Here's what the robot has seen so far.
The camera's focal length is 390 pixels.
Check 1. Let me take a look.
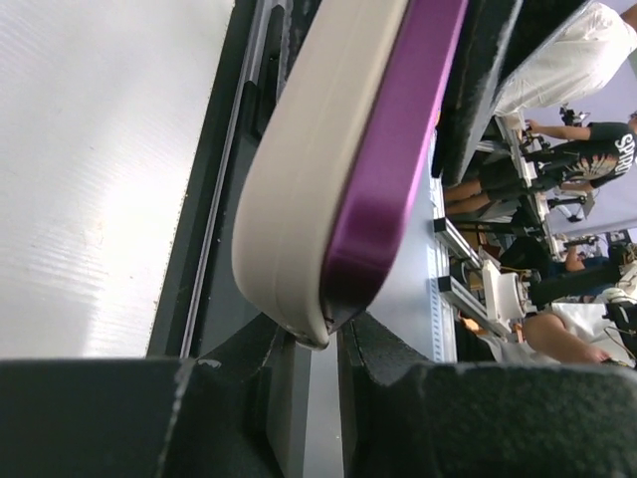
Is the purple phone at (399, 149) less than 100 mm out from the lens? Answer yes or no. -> Yes
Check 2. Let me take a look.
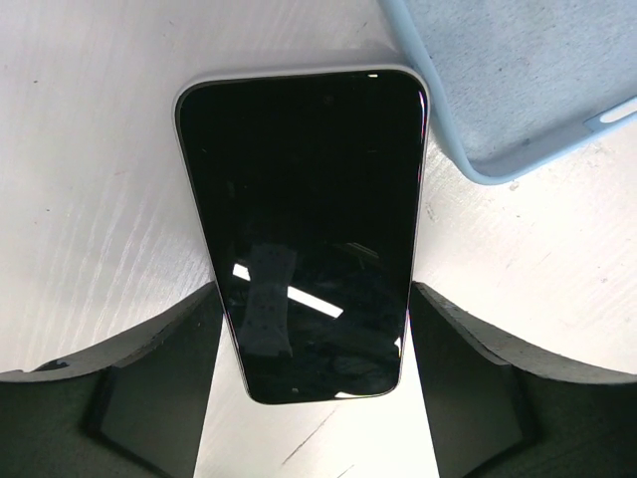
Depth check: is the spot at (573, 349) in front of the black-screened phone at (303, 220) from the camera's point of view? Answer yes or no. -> No
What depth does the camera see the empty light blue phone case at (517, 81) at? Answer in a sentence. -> The camera sees the empty light blue phone case at (517, 81) at a depth of 107 mm.
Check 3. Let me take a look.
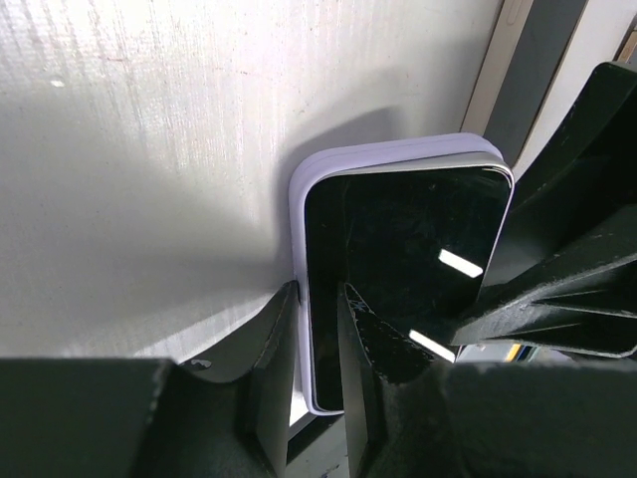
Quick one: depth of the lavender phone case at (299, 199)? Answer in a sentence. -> The depth of the lavender phone case at (299, 199) is 120 mm.
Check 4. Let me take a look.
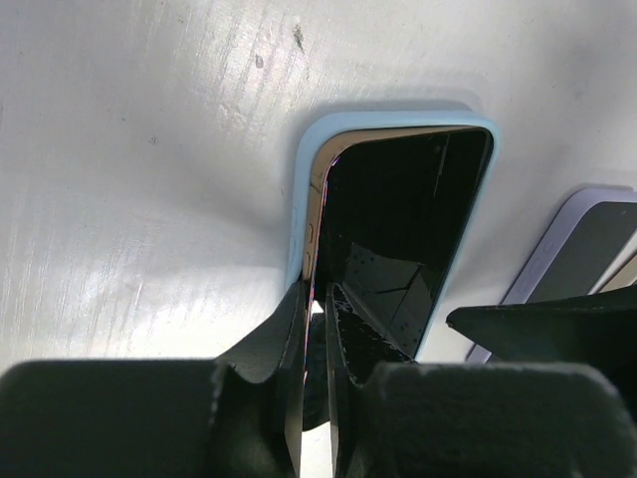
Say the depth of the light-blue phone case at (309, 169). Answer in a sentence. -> From the viewpoint of this photo, the light-blue phone case at (309, 169) is 137 mm away.
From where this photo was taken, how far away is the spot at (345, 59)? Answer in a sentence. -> The distance from the camera to the spot at (345, 59) comes out to 121 mm.
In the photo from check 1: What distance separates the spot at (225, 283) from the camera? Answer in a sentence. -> In camera coordinates, the spot at (225, 283) has a depth of 314 mm.
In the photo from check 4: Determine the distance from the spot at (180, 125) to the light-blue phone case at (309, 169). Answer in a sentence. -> The vector from the spot at (180, 125) to the light-blue phone case at (309, 169) has a length of 44 mm.
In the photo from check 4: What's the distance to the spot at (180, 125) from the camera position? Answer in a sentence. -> The distance from the camera to the spot at (180, 125) comes out to 114 mm.
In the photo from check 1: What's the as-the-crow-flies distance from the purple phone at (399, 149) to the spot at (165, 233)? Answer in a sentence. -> Measured point to point, the purple phone at (399, 149) and the spot at (165, 233) are 250 mm apart.
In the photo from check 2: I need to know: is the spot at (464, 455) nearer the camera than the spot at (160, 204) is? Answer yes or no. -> Yes
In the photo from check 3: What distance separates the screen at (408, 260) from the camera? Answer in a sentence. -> The photo places the screen at (408, 260) at a depth of 148 mm.
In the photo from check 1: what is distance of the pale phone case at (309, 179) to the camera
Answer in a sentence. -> The distance between the lens and the pale phone case at (309, 179) is 65 mm.
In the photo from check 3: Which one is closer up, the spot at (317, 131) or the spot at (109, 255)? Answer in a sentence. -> Of the spot at (109, 255) and the spot at (317, 131), the one nearer the lens is the spot at (109, 255).
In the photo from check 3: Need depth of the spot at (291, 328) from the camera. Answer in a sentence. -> Seen from the camera, the spot at (291, 328) lies at a depth of 97 mm.
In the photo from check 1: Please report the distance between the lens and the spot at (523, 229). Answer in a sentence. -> Seen from the camera, the spot at (523, 229) lies at a depth of 3711 mm.
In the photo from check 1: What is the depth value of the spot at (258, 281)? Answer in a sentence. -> The camera sees the spot at (258, 281) at a depth of 73 mm.
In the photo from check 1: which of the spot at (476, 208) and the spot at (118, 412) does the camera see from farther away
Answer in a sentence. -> Of the spot at (476, 208) and the spot at (118, 412), the one farther from the camera is the spot at (476, 208).
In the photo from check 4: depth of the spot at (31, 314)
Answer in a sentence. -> Measured from the camera, the spot at (31, 314) is 132 mm away.
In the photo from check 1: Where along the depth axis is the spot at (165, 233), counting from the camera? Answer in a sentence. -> The spot at (165, 233) appears at a camera distance of 279 mm.
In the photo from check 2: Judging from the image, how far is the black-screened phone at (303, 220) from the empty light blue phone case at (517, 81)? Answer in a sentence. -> From the black-screened phone at (303, 220) to the empty light blue phone case at (517, 81) it is 73 mm.
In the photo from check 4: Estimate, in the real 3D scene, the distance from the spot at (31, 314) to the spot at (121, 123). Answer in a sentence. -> The vector from the spot at (31, 314) to the spot at (121, 123) has a length of 74 mm.
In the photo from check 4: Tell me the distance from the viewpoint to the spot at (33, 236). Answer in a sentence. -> The spot at (33, 236) is at a depth of 117 mm.
